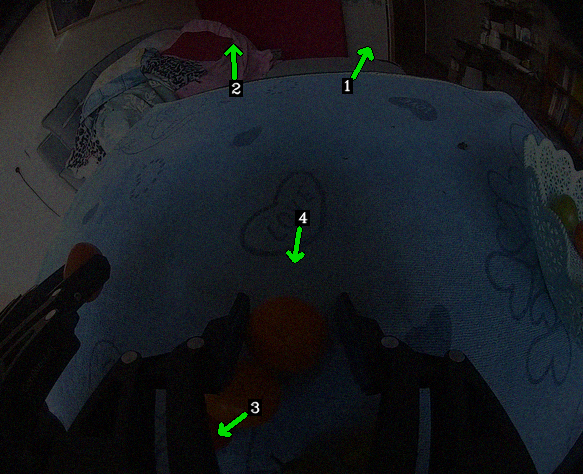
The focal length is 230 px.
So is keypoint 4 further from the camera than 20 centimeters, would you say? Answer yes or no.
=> no
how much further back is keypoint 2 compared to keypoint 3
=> around 118 centimeters
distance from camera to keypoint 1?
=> around 213 centimeters
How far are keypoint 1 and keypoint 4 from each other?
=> around 331 centimeters
